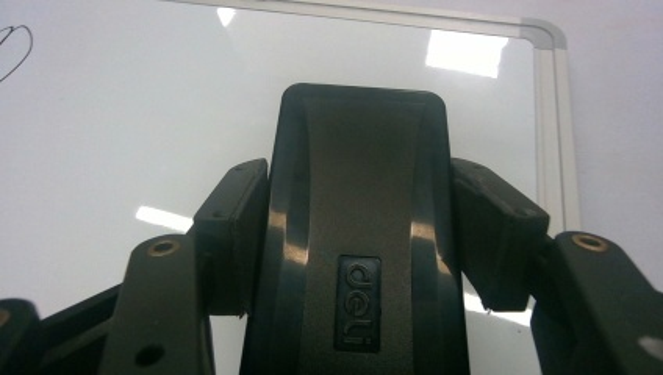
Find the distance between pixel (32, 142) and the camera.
197 millimeters
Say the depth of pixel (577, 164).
174 millimeters
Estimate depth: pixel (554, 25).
207 millimeters
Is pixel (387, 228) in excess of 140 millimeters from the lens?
No
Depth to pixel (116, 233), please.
167 millimeters
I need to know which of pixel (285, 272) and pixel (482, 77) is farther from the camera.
Pixel (482, 77)
